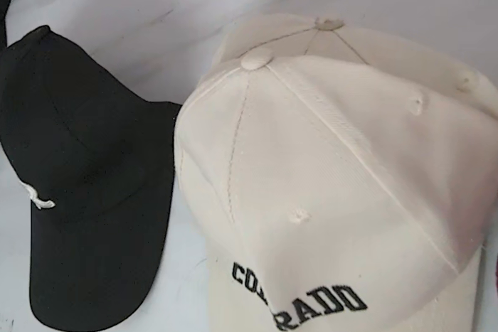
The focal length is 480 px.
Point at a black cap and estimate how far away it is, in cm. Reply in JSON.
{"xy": [83, 134], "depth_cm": 31.9}
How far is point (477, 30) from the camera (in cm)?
26.9
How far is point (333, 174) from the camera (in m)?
0.183
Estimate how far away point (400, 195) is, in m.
0.183
